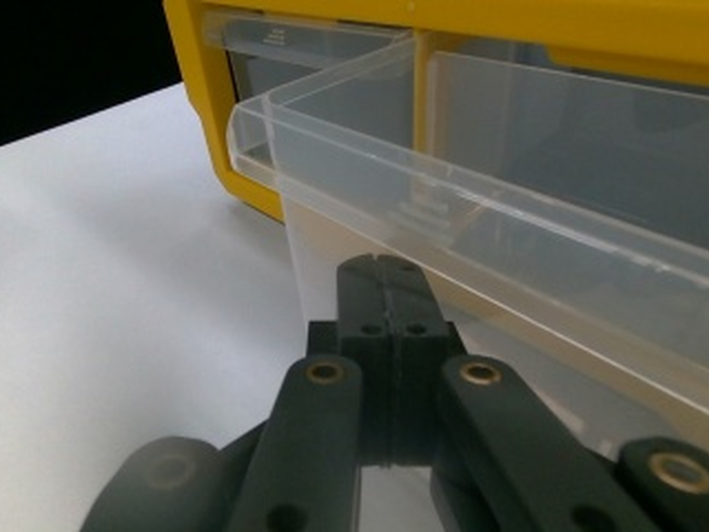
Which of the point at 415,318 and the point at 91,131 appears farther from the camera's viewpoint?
the point at 91,131

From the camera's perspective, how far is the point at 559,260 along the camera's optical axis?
0.226 feet

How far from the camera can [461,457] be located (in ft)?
0.210

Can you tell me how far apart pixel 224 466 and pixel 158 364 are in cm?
14.6

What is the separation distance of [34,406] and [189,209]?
0.139m

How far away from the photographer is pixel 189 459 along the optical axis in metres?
0.057

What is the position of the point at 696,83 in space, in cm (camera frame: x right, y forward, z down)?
(7.5, 10.8, -4.0)

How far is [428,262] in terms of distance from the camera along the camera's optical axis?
90 millimetres

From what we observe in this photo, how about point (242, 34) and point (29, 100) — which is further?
point (29, 100)

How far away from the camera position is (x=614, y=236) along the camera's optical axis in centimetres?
6.4

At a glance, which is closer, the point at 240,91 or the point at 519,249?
the point at 519,249

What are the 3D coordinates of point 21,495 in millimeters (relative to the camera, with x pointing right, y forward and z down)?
(-107, 149, 74)

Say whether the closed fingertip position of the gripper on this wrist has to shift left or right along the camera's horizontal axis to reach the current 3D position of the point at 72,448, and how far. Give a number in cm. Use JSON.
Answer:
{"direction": "left", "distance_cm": 10.2}

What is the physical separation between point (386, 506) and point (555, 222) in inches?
4.26

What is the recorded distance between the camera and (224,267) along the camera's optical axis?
0.236 m

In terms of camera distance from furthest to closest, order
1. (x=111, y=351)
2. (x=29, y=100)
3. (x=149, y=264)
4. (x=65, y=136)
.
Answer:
(x=29, y=100) → (x=65, y=136) → (x=149, y=264) → (x=111, y=351)

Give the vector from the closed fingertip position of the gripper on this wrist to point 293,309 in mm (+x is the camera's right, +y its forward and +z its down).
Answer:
(-31, 98, 13)

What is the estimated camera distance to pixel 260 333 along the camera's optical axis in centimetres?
20.0

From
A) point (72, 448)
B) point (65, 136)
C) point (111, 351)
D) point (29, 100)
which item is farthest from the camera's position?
point (29, 100)

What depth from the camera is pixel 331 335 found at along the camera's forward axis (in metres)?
0.089

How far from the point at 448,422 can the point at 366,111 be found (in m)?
0.089

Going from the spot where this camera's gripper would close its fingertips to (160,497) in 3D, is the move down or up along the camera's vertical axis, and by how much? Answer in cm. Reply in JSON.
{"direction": "down", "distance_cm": 1.9}

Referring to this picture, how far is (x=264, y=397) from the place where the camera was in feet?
0.573

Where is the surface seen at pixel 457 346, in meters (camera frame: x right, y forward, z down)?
(0.018, 0.084, 0.014)

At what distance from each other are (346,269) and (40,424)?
141 millimetres

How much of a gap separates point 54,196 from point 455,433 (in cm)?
32.5

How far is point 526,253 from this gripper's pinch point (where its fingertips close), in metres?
0.046
